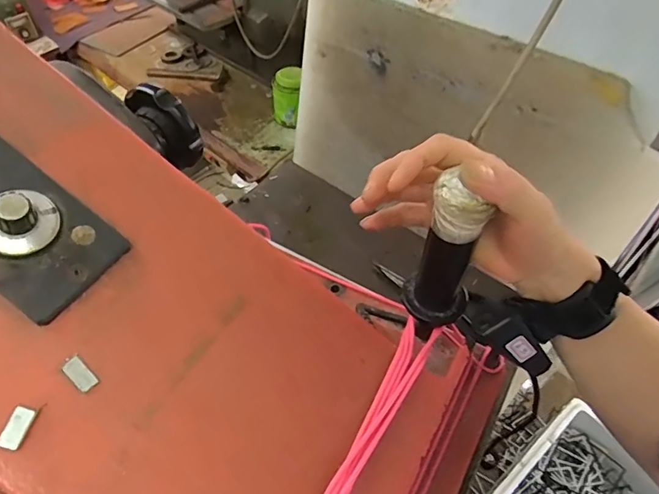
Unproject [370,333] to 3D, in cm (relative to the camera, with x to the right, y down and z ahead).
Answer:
(2.8, 6.1, 33.9)

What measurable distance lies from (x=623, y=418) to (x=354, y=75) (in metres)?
0.635

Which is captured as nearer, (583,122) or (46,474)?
(46,474)

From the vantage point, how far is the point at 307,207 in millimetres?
692

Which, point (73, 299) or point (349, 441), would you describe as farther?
point (349, 441)

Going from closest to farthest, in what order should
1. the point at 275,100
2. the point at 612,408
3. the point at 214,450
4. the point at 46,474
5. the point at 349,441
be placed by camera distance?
the point at 46,474 → the point at 214,450 → the point at 349,441 → the point at 612,408 → the point at 275,100

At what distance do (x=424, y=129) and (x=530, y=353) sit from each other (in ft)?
1.619

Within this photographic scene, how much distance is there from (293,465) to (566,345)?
8.86 inches

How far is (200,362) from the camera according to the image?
285 millimetres

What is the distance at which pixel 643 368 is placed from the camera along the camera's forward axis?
14.07 inches

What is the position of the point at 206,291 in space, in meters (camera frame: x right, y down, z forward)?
(-0.079, 0.028, 0.301)

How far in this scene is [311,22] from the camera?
2.693ft

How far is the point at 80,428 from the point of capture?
0.813ft

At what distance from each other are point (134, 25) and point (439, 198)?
5.097 feet

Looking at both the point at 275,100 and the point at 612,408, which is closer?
the point at 612,408

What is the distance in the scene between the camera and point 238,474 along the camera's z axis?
0.883 feet

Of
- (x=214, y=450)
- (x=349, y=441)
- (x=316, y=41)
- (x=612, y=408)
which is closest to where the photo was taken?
(x=214, y=450)

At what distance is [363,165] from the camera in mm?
900

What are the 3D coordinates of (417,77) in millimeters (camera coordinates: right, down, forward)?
(135, -262, 745)

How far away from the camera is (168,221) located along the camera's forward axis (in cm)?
31.0

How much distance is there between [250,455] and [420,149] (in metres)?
0.205

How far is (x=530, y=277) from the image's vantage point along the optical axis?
333 millimetres

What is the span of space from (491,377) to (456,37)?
49.0 cm
